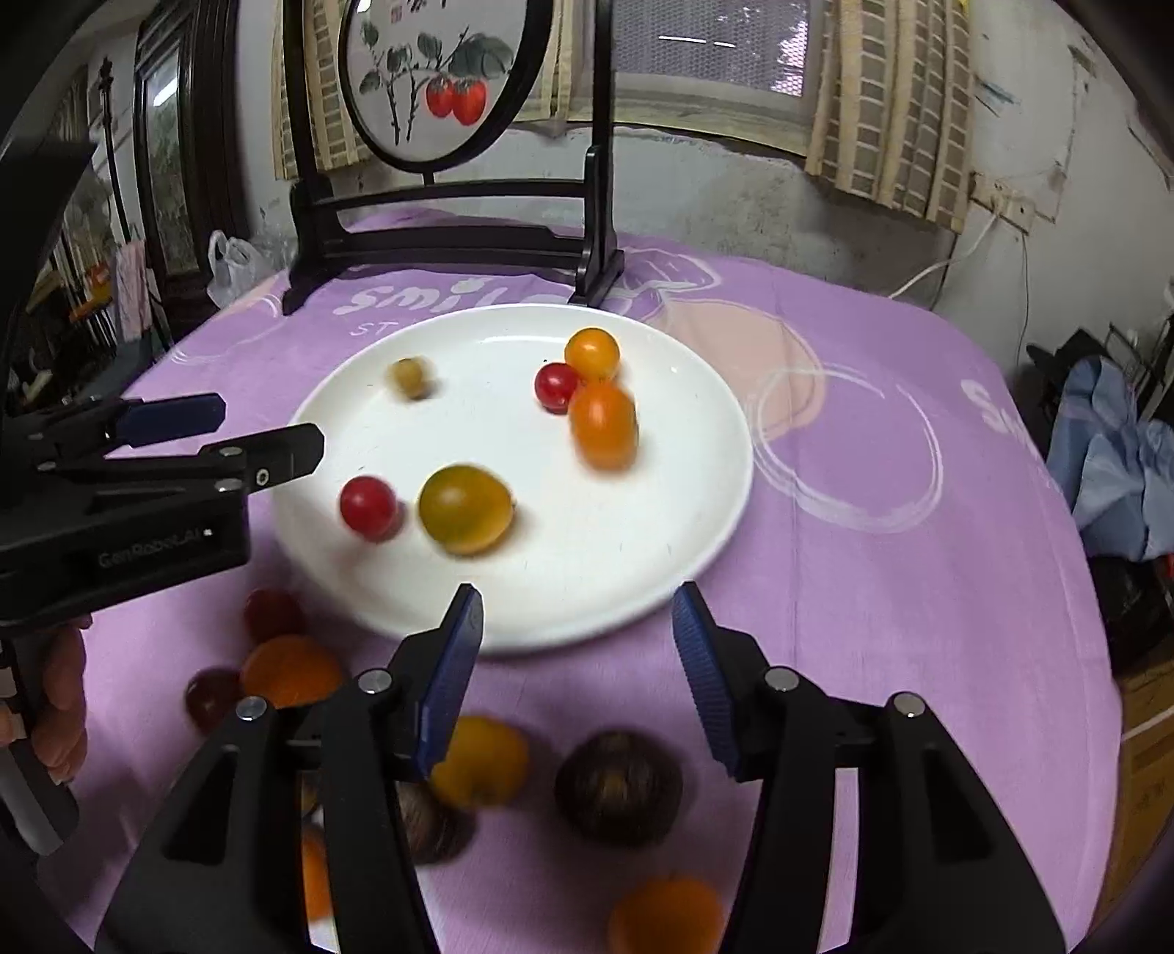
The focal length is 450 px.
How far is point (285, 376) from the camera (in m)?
0.307
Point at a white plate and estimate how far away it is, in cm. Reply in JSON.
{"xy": [646, 587], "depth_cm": 16.9}
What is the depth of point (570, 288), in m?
0.393
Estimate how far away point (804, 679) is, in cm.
7.4
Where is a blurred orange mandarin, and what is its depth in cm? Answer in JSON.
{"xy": [602, 425], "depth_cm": 21.8}
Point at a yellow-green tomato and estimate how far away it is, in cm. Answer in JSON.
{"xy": [465, 507], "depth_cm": 18.1}
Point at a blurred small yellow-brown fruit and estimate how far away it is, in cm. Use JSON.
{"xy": [408, 376], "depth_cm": 26.5}
